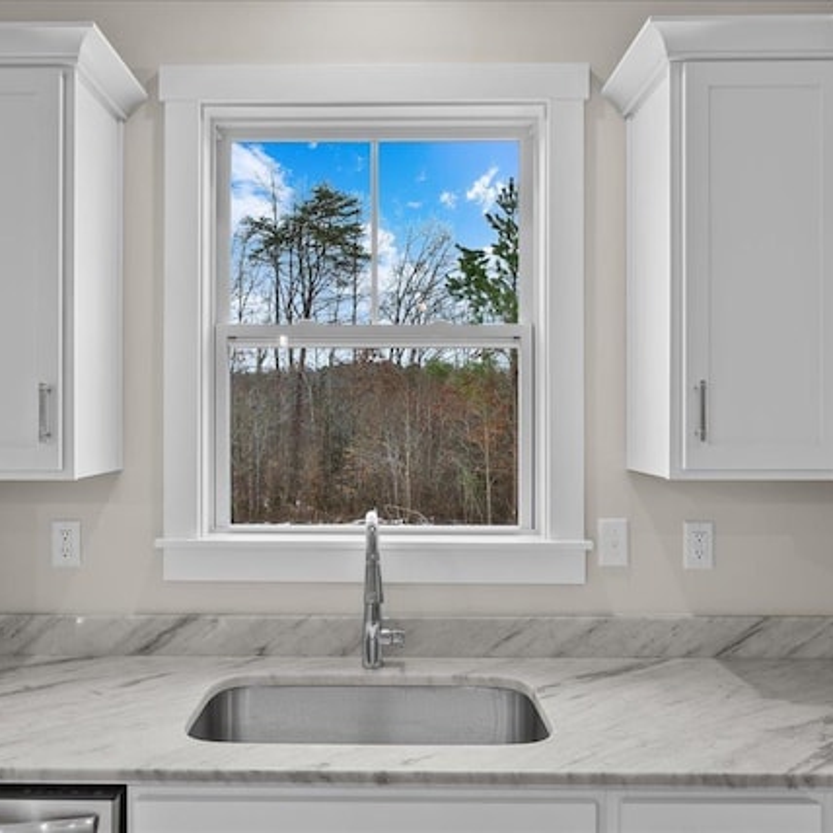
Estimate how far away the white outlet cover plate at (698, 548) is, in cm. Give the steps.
Edge pixels: (698, 521), (698, 570)
Real size ≈ 11.6 cm
Size in pixels = 570 − 521 = 49 px
Focal length ≈ 960 px
Distance = focal length × real size ÷ size in pixels = 960 × 11.6 ÷ 49 = 227.3 cm
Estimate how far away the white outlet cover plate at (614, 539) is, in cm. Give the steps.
Edge pixels: (612, 517), (612, 567)
Real size ≈ 11.8 cm
Size in pixels = 567 − 517 = 50 px
Distance = focal length × real size ÷ size in pixels = 960 × 11.8 ÷ 50 = 226.6 cm
